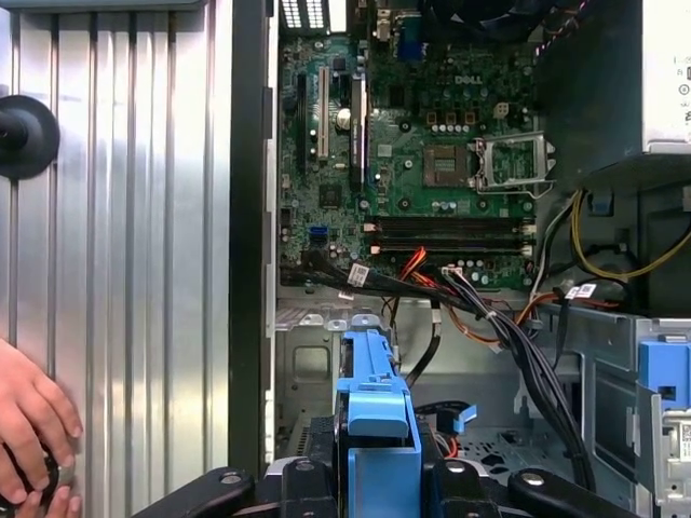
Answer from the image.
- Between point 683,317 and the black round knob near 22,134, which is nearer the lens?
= point 683,317
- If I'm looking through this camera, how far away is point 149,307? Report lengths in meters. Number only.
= 0.428
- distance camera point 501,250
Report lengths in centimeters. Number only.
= 40.3
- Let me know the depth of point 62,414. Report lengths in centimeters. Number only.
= 40.9
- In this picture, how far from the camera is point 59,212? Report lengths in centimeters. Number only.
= 42.8
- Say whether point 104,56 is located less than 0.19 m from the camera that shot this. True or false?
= false
